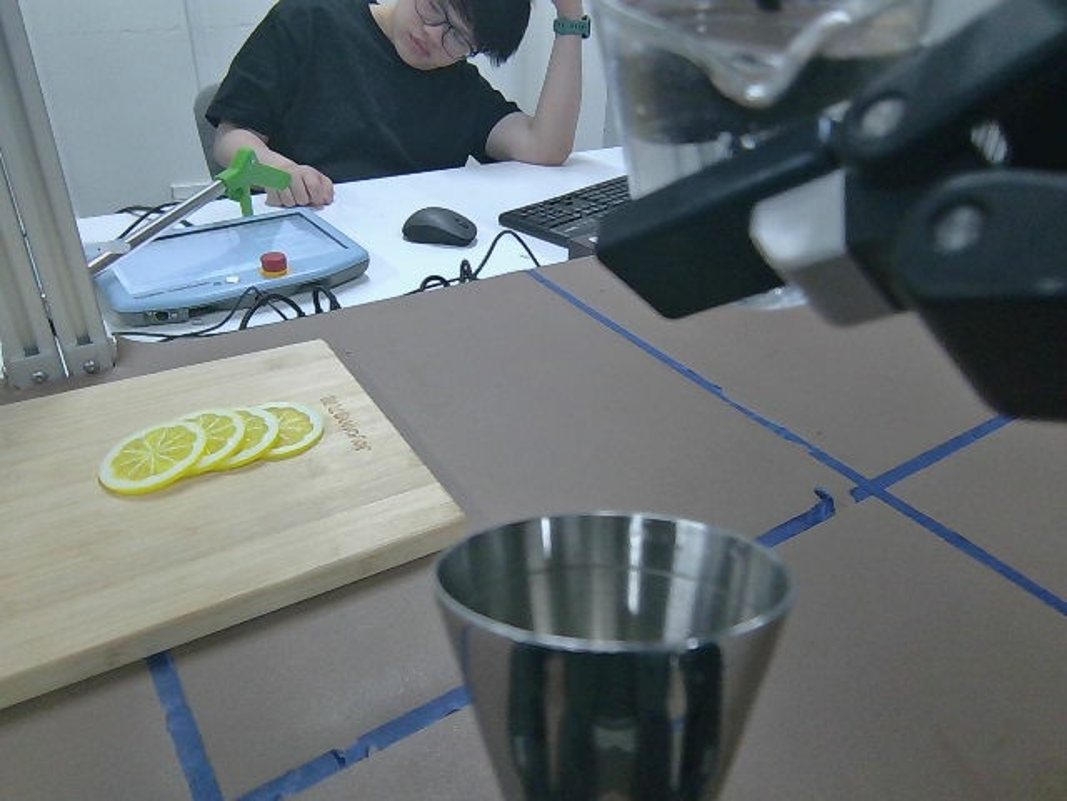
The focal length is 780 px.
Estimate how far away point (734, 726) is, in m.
0.179
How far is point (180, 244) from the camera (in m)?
0.971
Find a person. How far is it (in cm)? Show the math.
Position in the image: (384, 100)
Opposite edges: (209, 103), (579, 103)
Apparent span = 579 - 209 = 370 px
Physical span ~ 66.5 cm
Distance = focal length * physical span / apparent span = 780 * 66.5 / 370 = 140.2 cm
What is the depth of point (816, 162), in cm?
9.2
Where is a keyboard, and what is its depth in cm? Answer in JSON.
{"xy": [576, 204], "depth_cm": 121.5}
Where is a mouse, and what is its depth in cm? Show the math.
Position in the image: (437, 224)
Opposite edges: (404, 224), (476, 229)
Apparent span = sqrt((476 - 404)**2 + (229 - 224)**2) = 72 px
Physical span ~ 10.1 cm
Distance = focal length * physical span / apparent span = 780 * 10.1 / 72 = 109.4 cm
